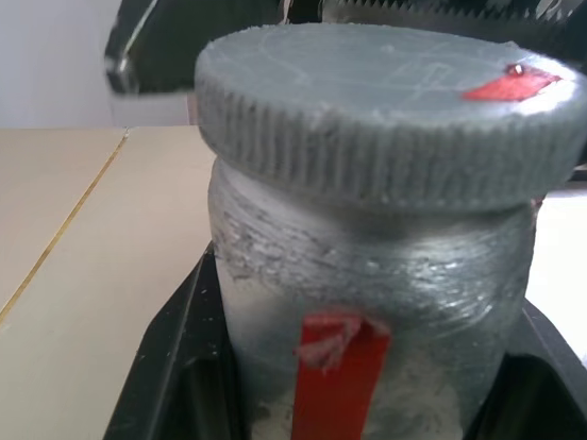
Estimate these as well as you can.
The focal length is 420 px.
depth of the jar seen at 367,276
roughly 53 mm
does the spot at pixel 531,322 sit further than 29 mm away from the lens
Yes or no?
yes
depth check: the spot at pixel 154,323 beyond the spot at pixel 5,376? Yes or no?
no
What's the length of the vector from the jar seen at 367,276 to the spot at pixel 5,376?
roughly 303 mm
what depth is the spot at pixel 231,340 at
roughly 63 mm
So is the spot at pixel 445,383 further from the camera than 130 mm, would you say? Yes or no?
no
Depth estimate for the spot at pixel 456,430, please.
roughly 63 mm
